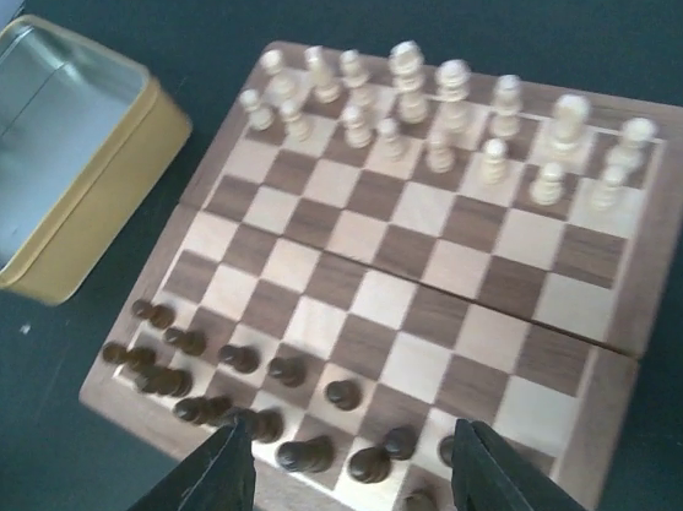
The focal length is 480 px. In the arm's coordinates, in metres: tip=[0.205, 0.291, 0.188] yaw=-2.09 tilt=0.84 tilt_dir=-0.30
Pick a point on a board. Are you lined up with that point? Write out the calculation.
Board: pixel (316, 253)
Going straight down, the gripper lands at: (423, 456)
Gap right in the image: about -0.057 m
Gap up in the image: about 0.115 m
Image right, in the arm's axes = (cos(yaw), sin(yaw)) = (cos(-2.09), sin(-2.09)) = (-0.496, -0.868)
Image up, in the arm's axes = (-sin(yaw), cos(yaw)) = (0.868, -0.496)
Move = gap right * image right + gap up * image up = -0.057 * (-0.496, -0.868) + 0.115 * (0.868, -0.496) = (0.128, -0.008) m
New position = tip + move = (0.205, 0.291) + (0.128, -0.008) = (0.333, 0.283) m
Distance to move = sqrt(0.128^2 + (-0.008)^2) = 0.128 m
Lined up (within 0.02 m)? 0.128 >= 0.02, so no
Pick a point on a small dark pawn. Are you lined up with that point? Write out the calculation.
Small dark pawn: pixel (191, 342)
Going straight down, the gripper lands at: (423, 456)
Gap right in the image: about -0.129 m
Gap up in the image: about 0.062 m
Image right, in the arm's axes = (cos(yaw), sin(yaw)) = (cos(-2.09), sin(-2.09)) = (-0.496, -0.868)
Image up, in the arm's axes = (-sin(yaw), cos(yaw)) = (0.868, -0.496)
Move = gap right * image right + gap up * image up = -0.129 * (-0.496, -0.868) + 0.062 * (0.868, -0.496) = (0.118, 0.081) m
New position = tip + move = (0.205, 0.291) + (0.118, 0.081) = (0.323, 0.372) m
Distance to move = sqrt(0.118^2 + 0.081^2) = 0.143 m
Lined up (within 0.02 m)? 0.143 >= 0.02, so no
